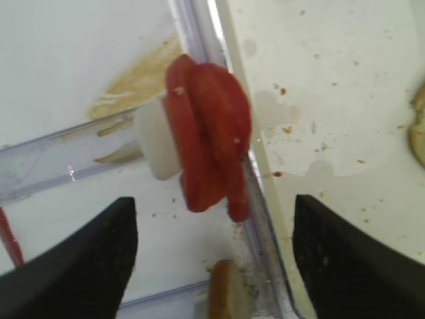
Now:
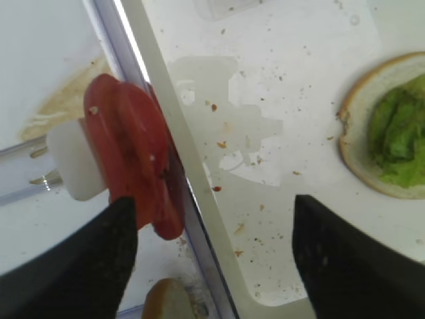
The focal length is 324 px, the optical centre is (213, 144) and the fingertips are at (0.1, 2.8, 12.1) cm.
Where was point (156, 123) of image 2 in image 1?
[244, 106]
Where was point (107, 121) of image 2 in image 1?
[190, 102]
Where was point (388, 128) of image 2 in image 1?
out of view
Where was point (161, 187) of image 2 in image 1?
[240, 169]
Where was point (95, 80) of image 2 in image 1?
[177, 59]
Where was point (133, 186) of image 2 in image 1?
[203, 168]
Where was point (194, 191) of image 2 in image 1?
[261, 175]
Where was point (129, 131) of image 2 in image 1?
[208, 113]
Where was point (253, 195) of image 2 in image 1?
[313, 181]
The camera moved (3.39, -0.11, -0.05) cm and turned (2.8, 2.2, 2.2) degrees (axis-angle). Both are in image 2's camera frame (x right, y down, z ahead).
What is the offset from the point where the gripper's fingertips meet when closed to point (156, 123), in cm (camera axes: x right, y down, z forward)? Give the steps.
Match in image 1: (244, 106)
Lens distortion: small
Without the rotation = (244, 106) rotated by (-2.8, -2.2, -2.2) degrees = (230, 121)
Parallax in x = 230 - 156 = 74 px
Pixels from centre = 230 - 213 = 17 px
Depth = (focal length × move right - pixels from centre × move ahead) / parallax = (324 × 3.39 - 17 × (-0.05)) / 74 = (1098.36 - (-0.85)) / 74 = 1099.21 / 74 = 14.9 cm
Right of the camera = (x - centre x) × depth / focal length = (156 - 213) × 14.9 / 324 = -2.6 cm
Down from the camera = (y - centre y) × depth / focal length = (123 - 144) × 14.9 / 324 = -1.0 cm
From the fingertips = (right, down, depth) - fingertips = (-2.6, -1.0, 14.9) - (0.1, 2.8, 12.1) = (-2.7, -3.8, 2.8) cm
Is that point where the fingertips would close? no
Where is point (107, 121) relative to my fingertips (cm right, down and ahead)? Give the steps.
Match in image 1: (190, 102)
Lens distortion: small
Without the rotation = (190, 102) rotated by (-2.8, -2.2, -2.2) degrees = (176, 119)
Parallax in x = 176 - 107 = 69 px
Pixels from centre = 176 - 213 = -37 px
Depth = (focal length × move right - pixels from centre × move ahead) / parallax = (324 × 3.39 - (-37) × (-0.05)) / 69 = (1098.36 - 1.85) / 69 = 1096.51 / 69 = 15.9 cm
Right of the camera = (x - centre x) × depth / focal length = (107 - 213) × 15.9 / 324 = -5.2 cm
Down from the camera = (y - centre y) × depth / focal length = (121 - 144) × 15.9 / 324 = -1.1 cm
From the fingertips = (right, down, depth) - fingertips = (-5.2, -1.1, 15.9) - (0.1, 2.8, 12.1) = (-5.3, -3.9, 3.8) cm
Is that point where the fingertips would close? no
